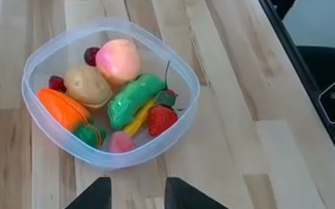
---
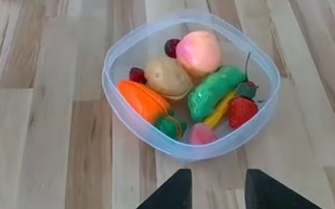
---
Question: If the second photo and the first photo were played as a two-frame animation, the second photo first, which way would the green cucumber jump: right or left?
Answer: left

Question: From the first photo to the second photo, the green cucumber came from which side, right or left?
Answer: left

